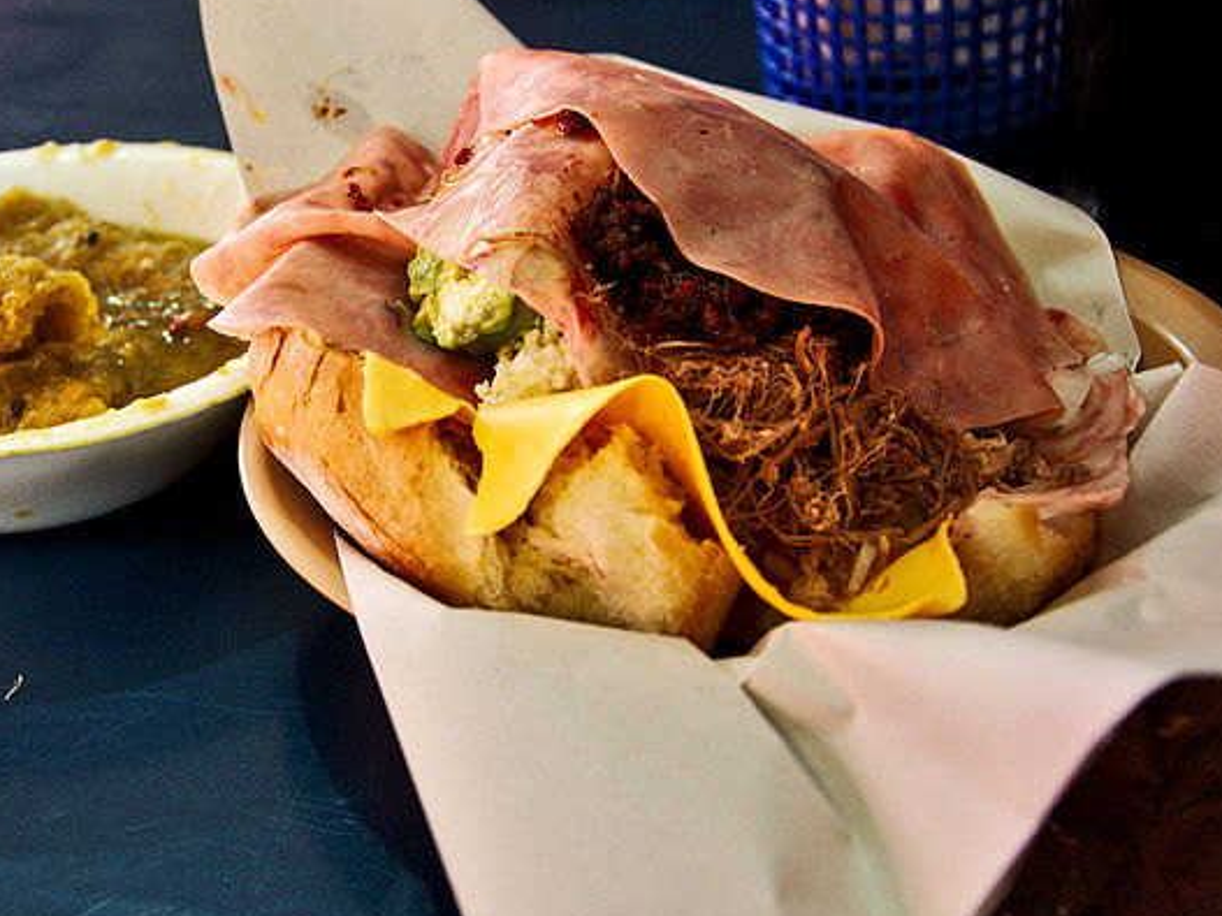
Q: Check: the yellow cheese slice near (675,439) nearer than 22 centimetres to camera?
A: No
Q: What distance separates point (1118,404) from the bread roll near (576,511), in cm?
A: A straight line from point (1118,404) to the bread roll near (576,511) would be 11.3 centimetres long.
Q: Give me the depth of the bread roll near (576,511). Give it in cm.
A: The bread roll near (576,511) lies at roughly 47.2 centimetres from the camera.
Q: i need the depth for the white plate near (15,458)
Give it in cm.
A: The white plate near (15,458) appears at a camera distance of 52.3 centimetres.
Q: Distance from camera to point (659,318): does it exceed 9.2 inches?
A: Yes
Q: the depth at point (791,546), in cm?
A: Point (791,546) appears at a camera distance of 47.6 centimetres.
